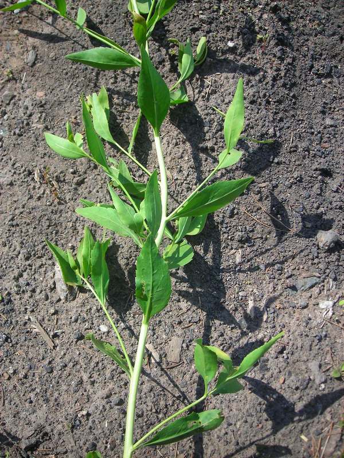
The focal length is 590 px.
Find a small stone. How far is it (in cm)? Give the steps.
Position in the image: (63, 287)
Endpoints: (55, 265), (70, 300)
Span in the image = √((70 − 55)² + (300 − 265)²) = 38 px
Actual span ≈ 3.1 cm
Depth = focal length × actual span / span in the image = 590 × 3.1 / 38 = 48.1 cm
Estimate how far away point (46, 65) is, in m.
0.497
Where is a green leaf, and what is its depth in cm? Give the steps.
Position in the image: (152, 93)
Endpoints: (142, 46), (157, 134)
Span in the image = √((157 − 142)² + (134 − 46)²) = 89 px
Actual span ≈ 6.4 cm
Depth = focal length × actual span / span in the image = 590 × 6.4 / 89 = 42.4 cm
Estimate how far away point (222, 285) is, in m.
0.463
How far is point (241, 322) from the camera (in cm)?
45.6
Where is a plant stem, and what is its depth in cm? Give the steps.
Position in the image: (162, 188)
Endpoints: (159, 133), (159, 245)
Span in the image = 245 − 133 = 112 px
Actual span ≈ 8.5 cm
Depth = focal length × actual span / span in the image = 590 × 8.5 / 112 = 44.8 cm
